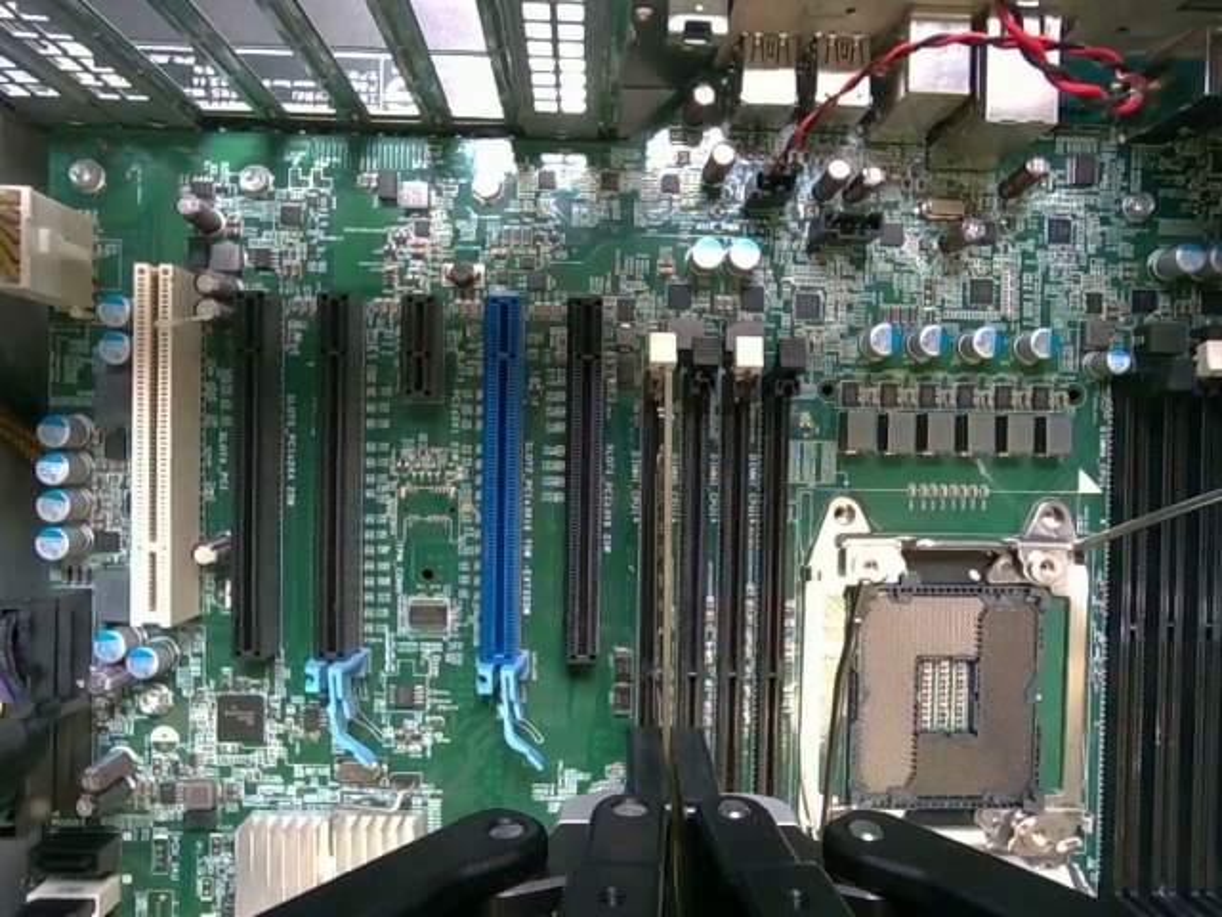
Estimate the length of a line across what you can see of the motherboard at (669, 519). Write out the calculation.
True size ≈ 27.7 cm
Edges: (48, 525), (1106, 515)
Apparent size = √((1106 - 48)² + (525 - 515)²) = 1058 px
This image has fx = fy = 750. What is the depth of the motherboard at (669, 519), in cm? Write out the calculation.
Distance = focal length × true size / apparent size = 750 × 27.7 / 1058 = 19.6 cm
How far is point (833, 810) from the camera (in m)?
0.195
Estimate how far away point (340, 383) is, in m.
0.189
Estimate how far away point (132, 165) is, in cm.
18.9
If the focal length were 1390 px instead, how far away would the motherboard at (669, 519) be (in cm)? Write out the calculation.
Distance = focal length × true size / apparent size = 1390 × 27.7 / 1058 = 36.4 cm
